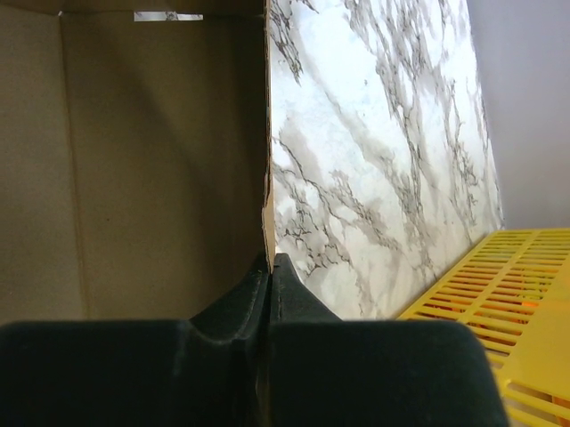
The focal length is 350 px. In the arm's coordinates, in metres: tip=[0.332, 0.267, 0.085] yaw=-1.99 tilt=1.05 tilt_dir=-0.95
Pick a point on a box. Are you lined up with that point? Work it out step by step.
Box: pixel (137, 208)
Spot straight below the gripper: (225, 253)
Gap right in the image ≈ -0.037 m
Gap up in the image ≈ 0.023 m
Image right, in the arm's axes = (cos(yaw), sin(yaw)) = (cos(-1.99), sin(-1.99)) = (-0.407, -0.913)
Image up, in the arm's axes = (-sin(yaw), cos(yaw)) = (0.913, -0.407)
Move = gap right * image right + gap up * image up = -0.037 * (-0.407, -0.913) + 0.023 * (0.913, -0.407) = (0.036, 0.024) m
Goal = tip + move = (0.332, 0.267) + (0.036, 0.024) = (0.368, 0.291) m
Distance to move = sqrt(0.036^2 + 0.024^2) = 0.043 m
Lined up (within 0.02 m)? 0.043 >= 0.02, so no
